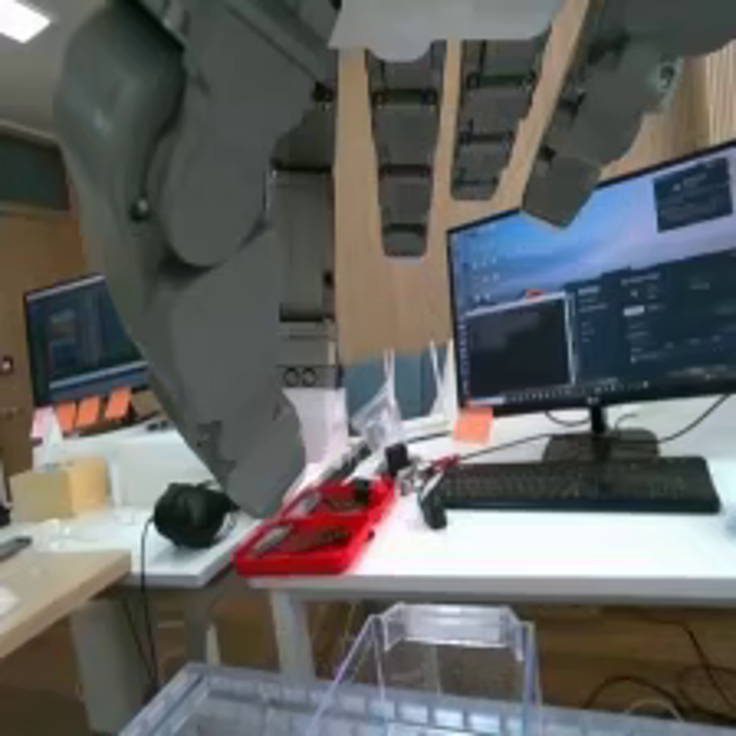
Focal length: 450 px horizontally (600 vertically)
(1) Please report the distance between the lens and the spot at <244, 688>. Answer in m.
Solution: 0.37
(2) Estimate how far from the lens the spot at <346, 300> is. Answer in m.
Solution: 3.01
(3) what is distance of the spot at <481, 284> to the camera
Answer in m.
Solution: 0.99
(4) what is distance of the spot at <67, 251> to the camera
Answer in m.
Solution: 4.25
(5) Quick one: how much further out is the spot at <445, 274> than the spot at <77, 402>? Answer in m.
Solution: 1.14
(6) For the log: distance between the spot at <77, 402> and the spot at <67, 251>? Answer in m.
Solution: 3.37
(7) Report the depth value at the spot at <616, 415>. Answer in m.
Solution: 1.06
